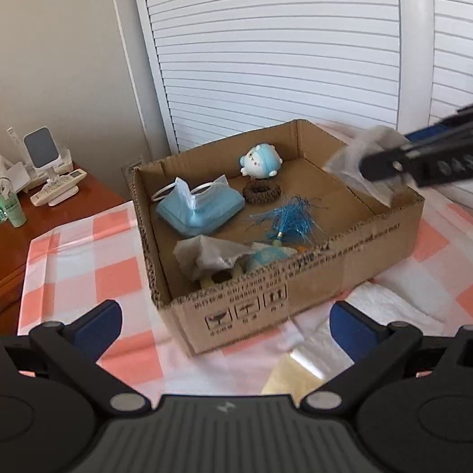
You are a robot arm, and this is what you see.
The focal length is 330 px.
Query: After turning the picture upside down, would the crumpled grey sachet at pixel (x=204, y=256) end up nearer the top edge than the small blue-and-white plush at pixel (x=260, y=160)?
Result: yes
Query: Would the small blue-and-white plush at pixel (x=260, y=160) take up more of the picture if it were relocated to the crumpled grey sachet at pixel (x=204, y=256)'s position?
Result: yes
